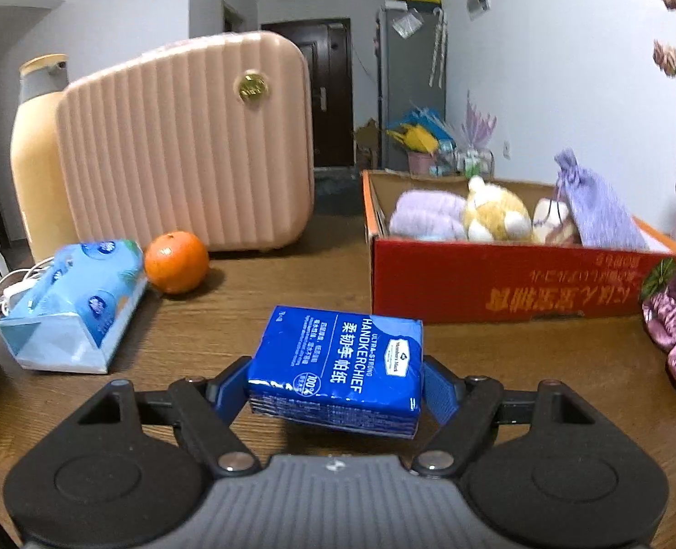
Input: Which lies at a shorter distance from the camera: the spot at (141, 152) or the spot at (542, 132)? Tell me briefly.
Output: The spot at (141, 152) is in front.
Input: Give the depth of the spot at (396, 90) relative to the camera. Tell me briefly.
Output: The depth is 2486mm.
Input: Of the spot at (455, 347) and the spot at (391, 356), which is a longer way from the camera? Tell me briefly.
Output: The spot at (455, 347), it's more distant.
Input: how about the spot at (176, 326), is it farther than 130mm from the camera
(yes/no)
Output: yes
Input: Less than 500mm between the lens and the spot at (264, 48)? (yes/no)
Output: yes
